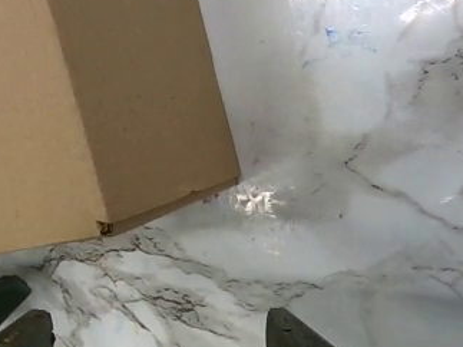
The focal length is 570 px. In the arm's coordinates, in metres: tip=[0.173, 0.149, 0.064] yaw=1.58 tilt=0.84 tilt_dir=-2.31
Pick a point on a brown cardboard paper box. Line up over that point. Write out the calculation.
Brown cardboard paper box: at (22, 45)
Where the gripper would land: (261, 263)
Offset right in the image ≈ -0.033 m
Offset up in the image ≈ 0.069 m
Image right, in the arm's axes = (cos(yaw), sin(yaw)) = (cos(1.58), sin(1.58)) = (-0.009, 1.000)
Image up, in the arm's axes = (-sin(yaw), cos(yaw)) = (-1.000, -0.009)
Move = offset right × image right + offset up × image up = -0.033 × (-0.009, 1.000) + 0.069 × (-1.000, -0.009) = (-0.069, -0.034) m
New position = tip + move = (0.173, 0.149) + (-0.069, -0.034) = (0.104, 0.115) m
Distance to move = √((-0.069)² + (-0.034)²) = 0.077 m
Lined up already (within 0.02 m)? 0.077 ≥ 0.02, so no
